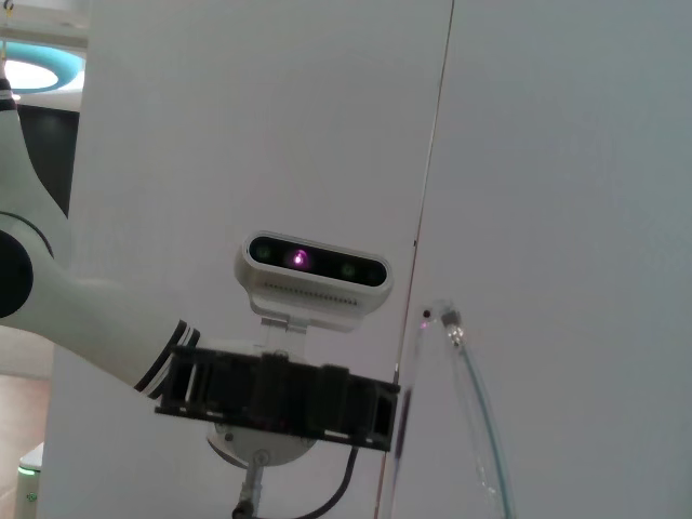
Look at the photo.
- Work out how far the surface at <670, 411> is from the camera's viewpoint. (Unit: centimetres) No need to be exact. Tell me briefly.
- About 78cm from the camera.
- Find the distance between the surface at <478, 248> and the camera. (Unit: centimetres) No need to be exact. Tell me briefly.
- Approximately 77cm.
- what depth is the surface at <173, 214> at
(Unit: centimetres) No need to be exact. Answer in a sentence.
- The depth is 76cm.
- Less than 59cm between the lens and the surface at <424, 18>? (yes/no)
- no
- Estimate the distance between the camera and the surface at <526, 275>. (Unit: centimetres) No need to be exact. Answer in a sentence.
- I'd estimate 78cm.
